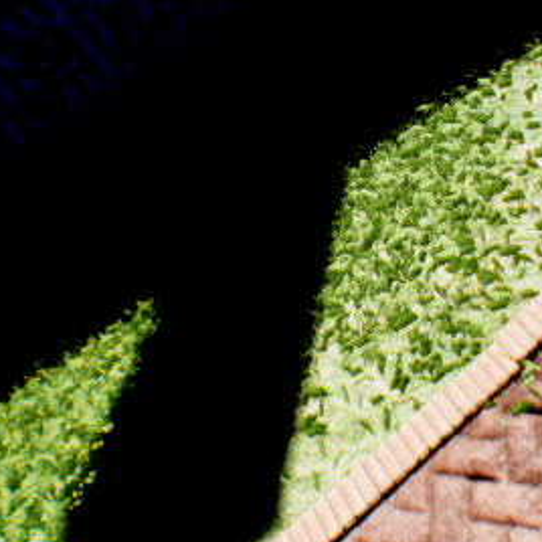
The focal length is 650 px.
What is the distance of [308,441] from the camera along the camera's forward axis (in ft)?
11.6

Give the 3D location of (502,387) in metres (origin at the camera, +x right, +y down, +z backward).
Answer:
(1.12, 0.54, -3.14)

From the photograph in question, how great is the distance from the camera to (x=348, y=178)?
4.35 metres

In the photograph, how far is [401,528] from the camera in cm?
309

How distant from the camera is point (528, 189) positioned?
3.70 metres

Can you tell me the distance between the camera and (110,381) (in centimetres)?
429

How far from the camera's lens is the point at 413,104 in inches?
176

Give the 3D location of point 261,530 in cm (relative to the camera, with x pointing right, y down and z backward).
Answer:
(0, 117, -344)

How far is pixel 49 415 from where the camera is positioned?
4383mm

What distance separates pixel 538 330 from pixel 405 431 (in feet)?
2.63

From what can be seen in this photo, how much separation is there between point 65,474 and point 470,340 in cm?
233

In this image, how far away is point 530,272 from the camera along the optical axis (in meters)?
3.41

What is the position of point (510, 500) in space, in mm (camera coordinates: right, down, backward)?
(1044, 949, -2905)

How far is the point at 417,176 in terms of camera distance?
405cm
